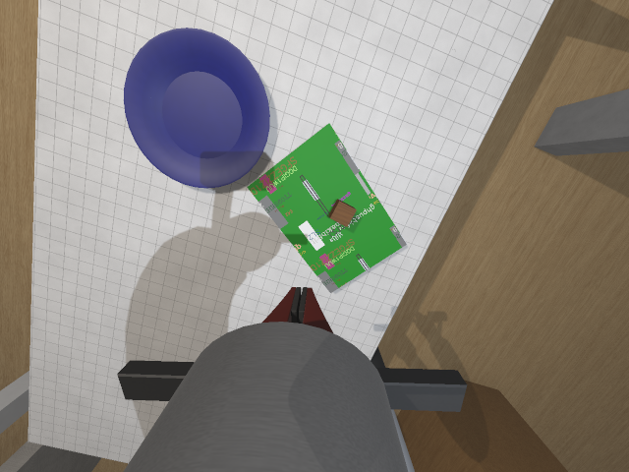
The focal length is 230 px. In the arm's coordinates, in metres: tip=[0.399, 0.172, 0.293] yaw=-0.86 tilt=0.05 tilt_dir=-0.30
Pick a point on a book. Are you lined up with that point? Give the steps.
Book: pixel (312, 202)
Where the gripper would land: (309, 211)
Error right in the image ≈ 0.004 m
Error up in the image ≈ 0.016 m
Image right, in the arm's axes = (cos(yaw), sin(yaw)) = (cos(-0.86), sin(-0.86)) = (0.652, -0.758)
Image up, in the arm's axes = (-sin(yaw), cos(yaw)) = (0.758, 0.652)
Move = error right × image right + error up × image up = 0.004 × (0.652, -0.758) + 0.016 × (0.758, 0.652) = (0.015, 0.007) m
New position = tip + move = (0.399, 0.172) + (0.015, 0.007) = (0.414, 0.179) m
Length of the move = √(0.015² + 0.007²) = 0.017 m
Lined up (within 0.02 m)? 0.017 < 0.02, so yes
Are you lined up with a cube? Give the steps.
Cube: pixel (342, 212)
Where the gripper would land: (309, 211)
Error right in the image ≈ 0.049 m
Error up in the image ≈ 0.004 m
Image right, in the arm's axes = (cos(yaw), sin(yaw)) = (cos(-0.86), sin(-0.86)) = (0.652, -0.758)
Image up, in the arm's axes = (-sin(yaw), cos(yaw)) = (0.758, 0.652)
Move = error right × image right + error up × image up = 0.049 × (0.652, -0.758) + 0.004 × (0.758, 0.652) = (0.035, -0.035) m
New position = tip + move = (0.399, 0.172) + (0.035, -0.035) = (0.434, 0.137) m
Length of the move = √(0.035² + (-0.035)²) = 0.049 m
Lined up (within 0.02 m)? 0.049 ≥ 0.02, so no
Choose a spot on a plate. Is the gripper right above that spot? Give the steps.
Plate: pixel (197, 107)
Where the gripper would land: (309, 211)
Error right in the image ≈ -0.167 m
Error up in the image ≈ 0.154 m
Image right, in the arm's axes = (cos(yaw), sin(yaw)) = (cos(-0.86), sin(-0.86)) = (0.652, -0.758)
Image up, in the arm's axes = (-sin(yaw), cos(yaw)) = (0.758, 0.652)
Move = error right × image right + error up × image up = -0.167 × (0.652, -0.758) + 0.154 × (0.758, 0.652) = (0.008, 0.227) m
New position = tip + move = (0.399, 0.172) + (0.008, 0.227) = (0.407, 0.399) m
Length of the move = √(0.008² + 0.227²) = 0.227 m
Lined up (within 0.02 m)? 0.227 ≥ 0.02, so no
